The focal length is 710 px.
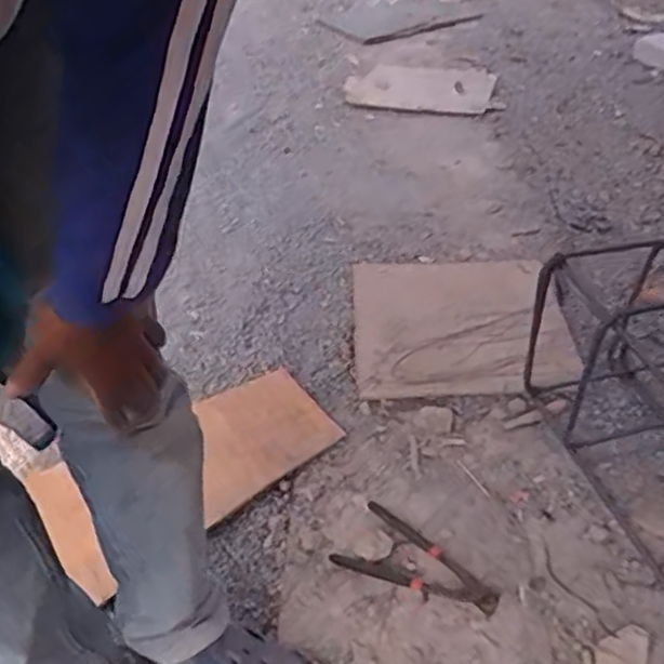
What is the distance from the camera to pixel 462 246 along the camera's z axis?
1561 mm

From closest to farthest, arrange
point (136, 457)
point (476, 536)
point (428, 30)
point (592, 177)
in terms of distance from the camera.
point (136, 457) → point (476, 536) → point (592, 177) → point (428, 30)

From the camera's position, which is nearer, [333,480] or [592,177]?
[333,480]

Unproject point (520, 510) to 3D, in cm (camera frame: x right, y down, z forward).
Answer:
(27.2, 25.8, 102.5)

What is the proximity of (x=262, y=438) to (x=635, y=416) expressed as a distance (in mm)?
607

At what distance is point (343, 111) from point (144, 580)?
1.624 meters

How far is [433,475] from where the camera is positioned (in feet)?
3.577

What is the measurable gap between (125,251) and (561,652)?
0.733 metres

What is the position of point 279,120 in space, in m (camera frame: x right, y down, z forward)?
(-0.155, -0.626, 2.105)

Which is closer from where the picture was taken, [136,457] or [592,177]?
[136,457]

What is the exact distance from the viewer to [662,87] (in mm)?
2148

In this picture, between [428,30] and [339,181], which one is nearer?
[339,181]

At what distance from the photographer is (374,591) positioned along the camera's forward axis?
0.937 metres

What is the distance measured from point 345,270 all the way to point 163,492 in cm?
86.0

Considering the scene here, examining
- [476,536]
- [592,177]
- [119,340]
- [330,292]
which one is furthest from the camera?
[592,177]

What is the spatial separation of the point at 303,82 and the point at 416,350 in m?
1.295

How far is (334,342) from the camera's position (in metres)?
1.332

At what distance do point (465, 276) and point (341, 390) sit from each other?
398mm

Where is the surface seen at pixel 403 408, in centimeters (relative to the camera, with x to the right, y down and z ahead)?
(12.0, 12.7, 118.2)

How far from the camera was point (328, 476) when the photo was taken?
1.086 metres

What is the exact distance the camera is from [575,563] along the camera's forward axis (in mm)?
977

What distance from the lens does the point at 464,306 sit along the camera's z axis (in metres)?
1.356

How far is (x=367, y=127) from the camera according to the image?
6.710ft
